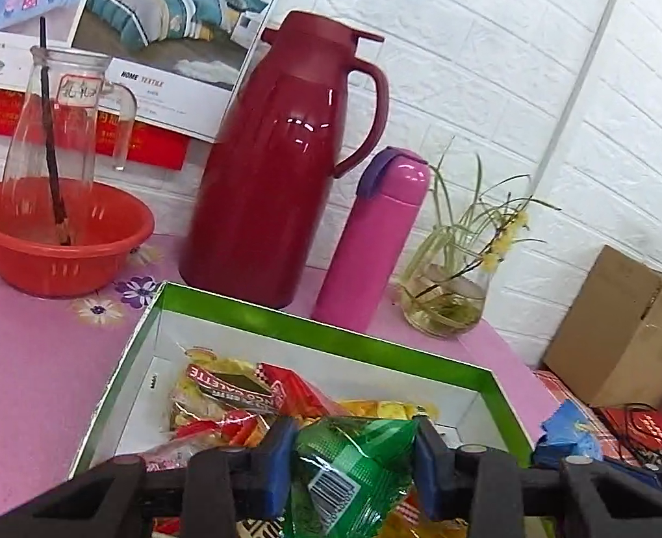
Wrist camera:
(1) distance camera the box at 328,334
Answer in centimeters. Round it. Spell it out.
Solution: thirty-six centimetres
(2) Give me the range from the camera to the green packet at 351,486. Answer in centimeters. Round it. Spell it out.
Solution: twelve centimetres
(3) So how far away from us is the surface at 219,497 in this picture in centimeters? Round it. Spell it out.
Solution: eight centimetres
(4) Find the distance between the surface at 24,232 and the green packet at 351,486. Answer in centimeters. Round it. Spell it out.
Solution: forty centimetres
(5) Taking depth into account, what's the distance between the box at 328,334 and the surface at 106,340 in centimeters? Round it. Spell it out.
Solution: eighteen centimetres
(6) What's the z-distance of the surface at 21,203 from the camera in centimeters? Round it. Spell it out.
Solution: thirty-eight centimetres
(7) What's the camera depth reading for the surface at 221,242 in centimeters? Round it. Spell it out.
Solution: forty-eight centimetres
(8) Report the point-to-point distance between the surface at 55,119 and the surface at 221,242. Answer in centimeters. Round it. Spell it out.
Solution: twenty-one centimetres
